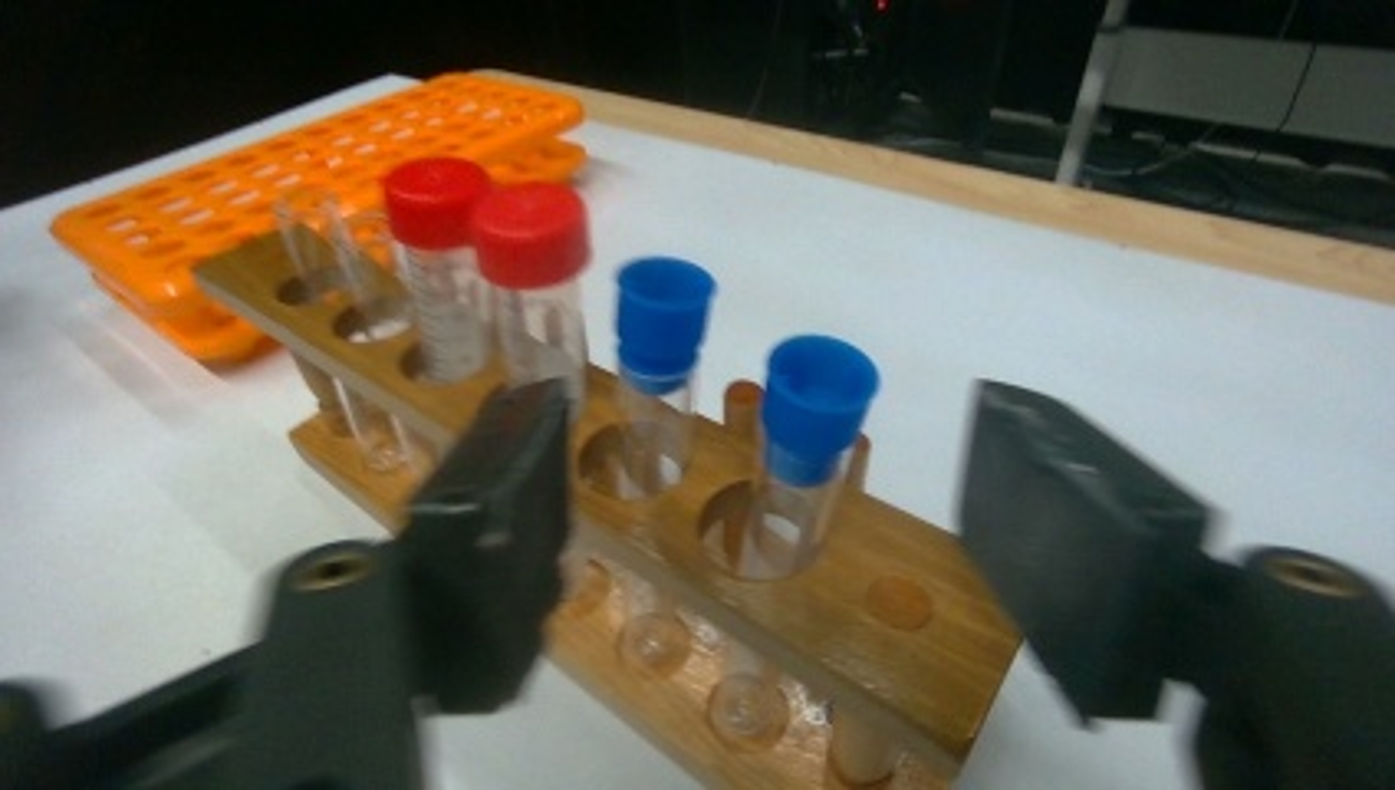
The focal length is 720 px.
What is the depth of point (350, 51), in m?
1.233
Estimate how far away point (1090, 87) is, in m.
1.438
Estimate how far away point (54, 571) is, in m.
0.236
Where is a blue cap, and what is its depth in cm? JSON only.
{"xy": [820, 376], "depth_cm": 10.4}
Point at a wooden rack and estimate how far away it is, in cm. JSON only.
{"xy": [883, 627], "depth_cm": 11.1}
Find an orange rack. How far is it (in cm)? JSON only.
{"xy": [185, 215], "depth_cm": 33.2}
